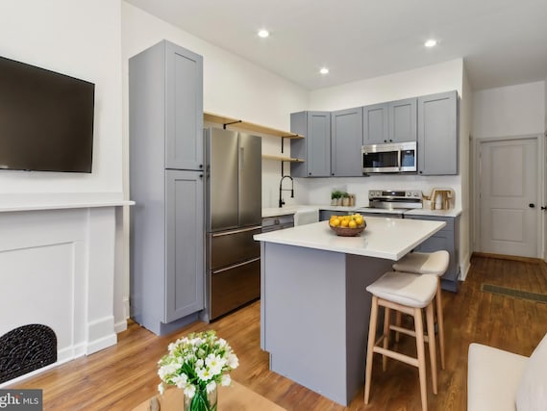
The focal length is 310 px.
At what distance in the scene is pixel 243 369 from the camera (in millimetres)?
2178

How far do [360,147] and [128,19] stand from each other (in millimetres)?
3203

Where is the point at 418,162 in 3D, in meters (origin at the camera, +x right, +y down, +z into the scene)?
(1.93, -0.57, 4.11)

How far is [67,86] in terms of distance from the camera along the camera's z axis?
220 cm

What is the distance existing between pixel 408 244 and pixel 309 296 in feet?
2.20

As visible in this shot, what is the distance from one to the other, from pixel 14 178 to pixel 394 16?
339 centimetres

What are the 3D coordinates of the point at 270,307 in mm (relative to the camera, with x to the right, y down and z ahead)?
(-17, 697, 2148)

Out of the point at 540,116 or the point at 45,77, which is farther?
the point at 540,116

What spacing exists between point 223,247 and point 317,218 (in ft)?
6.17

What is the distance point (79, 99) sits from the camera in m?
2.26

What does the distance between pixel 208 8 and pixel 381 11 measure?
1.61m

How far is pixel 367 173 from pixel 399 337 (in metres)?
2.56

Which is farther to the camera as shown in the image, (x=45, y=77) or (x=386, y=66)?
(x=386, y=66)

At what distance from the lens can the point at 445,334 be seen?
2620 millimetres

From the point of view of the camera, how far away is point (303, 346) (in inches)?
77.7

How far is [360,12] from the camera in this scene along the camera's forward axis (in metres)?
2.94

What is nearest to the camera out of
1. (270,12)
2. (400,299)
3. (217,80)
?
(400,299)

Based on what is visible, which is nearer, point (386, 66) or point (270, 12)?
point (270, 12)

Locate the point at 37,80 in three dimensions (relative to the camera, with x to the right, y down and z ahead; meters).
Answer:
(-1.51, -0.80, 2.06)

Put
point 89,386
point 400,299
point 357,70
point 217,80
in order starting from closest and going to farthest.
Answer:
1. point 400,299
2. point 89,386
3. point 217,80
4. point 357,70

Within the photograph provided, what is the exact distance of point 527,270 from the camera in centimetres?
454

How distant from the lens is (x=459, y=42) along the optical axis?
139 inches

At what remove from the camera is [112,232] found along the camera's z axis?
253 cm
